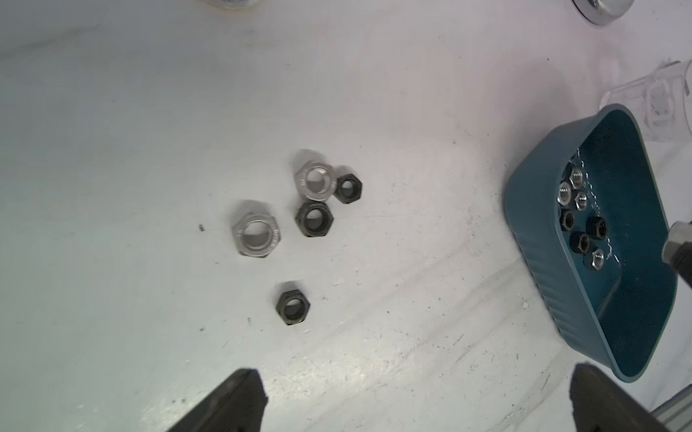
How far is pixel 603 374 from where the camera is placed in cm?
7.6

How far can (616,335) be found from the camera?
32.7 cm

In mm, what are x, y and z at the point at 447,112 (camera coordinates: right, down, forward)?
(87, -83, 264)

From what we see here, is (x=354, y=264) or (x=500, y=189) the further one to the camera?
(x=500, y=189)

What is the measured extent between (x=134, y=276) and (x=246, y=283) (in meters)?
0.054

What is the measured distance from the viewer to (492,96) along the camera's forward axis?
282 millimetres

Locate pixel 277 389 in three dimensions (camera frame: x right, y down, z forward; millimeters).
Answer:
(-40, 102, 228)

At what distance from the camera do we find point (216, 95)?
0.663 feet

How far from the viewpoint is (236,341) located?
21.7 centimetres

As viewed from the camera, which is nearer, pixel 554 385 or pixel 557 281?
pixel 557 281

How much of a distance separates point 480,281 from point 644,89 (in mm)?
273

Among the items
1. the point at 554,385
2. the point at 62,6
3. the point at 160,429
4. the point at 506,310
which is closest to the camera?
the point at 62,6

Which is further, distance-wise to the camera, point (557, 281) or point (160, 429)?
point (557, 281)

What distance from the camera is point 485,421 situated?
30.2cm

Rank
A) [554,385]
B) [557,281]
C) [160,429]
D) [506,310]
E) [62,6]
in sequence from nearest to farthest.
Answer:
[62,6] → [160,429] → [557,281] → [506,310] → [554,385]

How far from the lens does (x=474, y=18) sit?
26.9 centimetres

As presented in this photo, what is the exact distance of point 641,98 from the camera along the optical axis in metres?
0.300

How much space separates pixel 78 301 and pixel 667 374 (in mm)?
719

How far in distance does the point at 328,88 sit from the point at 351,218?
86mm

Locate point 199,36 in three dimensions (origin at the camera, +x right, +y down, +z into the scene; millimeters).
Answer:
(-79, -95, 197)

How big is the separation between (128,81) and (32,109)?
1.50 inches

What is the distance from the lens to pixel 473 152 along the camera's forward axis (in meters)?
0.276

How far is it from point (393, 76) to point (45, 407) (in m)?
0.258
